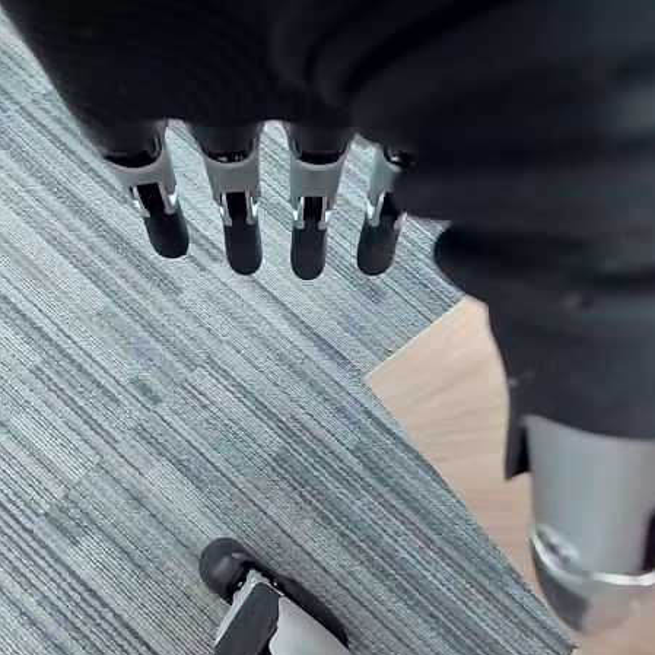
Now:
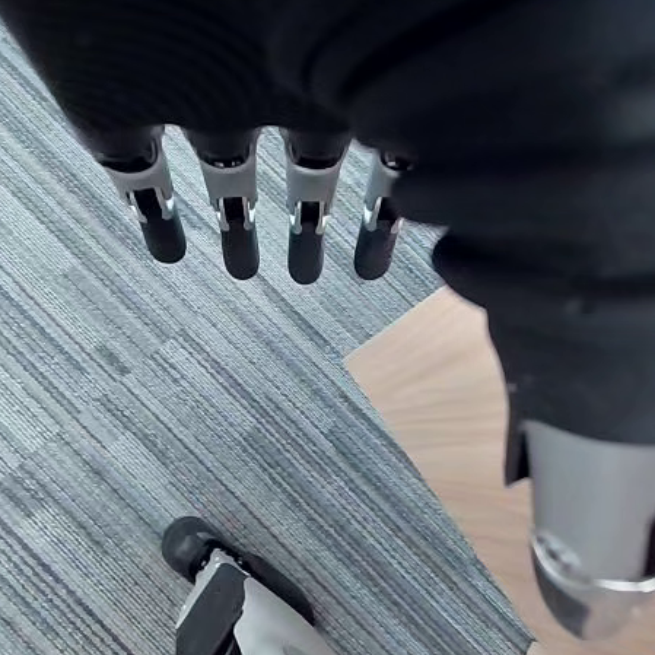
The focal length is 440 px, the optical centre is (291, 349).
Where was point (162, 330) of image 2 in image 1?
[190, 359]
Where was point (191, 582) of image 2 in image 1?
[229, 602]
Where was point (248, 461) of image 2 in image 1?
[278, 481]
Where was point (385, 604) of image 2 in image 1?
[422, 617]
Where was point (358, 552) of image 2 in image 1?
[391, 566]
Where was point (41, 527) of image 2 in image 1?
[86, 554]
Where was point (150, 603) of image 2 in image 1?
[193, 623]
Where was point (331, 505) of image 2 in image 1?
[362, 520]
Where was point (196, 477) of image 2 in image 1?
[229, 499]
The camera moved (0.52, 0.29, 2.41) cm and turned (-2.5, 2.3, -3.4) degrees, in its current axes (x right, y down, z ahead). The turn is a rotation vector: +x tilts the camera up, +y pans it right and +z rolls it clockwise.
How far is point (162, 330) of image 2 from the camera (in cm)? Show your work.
Same point in image 1: (190, 359)
Lens distortion: small
With the camera's turn undone = (190, 359) rotated by (2.5, -2.3, 3.4) degrees = (171, 333)
Parallax in x = 171 - 162 = 9 px, too small to triangulate
Depth by eye ≈ 55.3 cm
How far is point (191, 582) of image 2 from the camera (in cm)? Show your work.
Same point in image 1: (229, 602)
Lens distortion: small
With the camera's turn undone = (229, 602) rotated by (2.5, -2.3, 3.4) degrees = (198, 574)
Parallax in y = 574 - 582 = -8 px, too small to triangulate
Depth by eye ≈ 47.5 cm
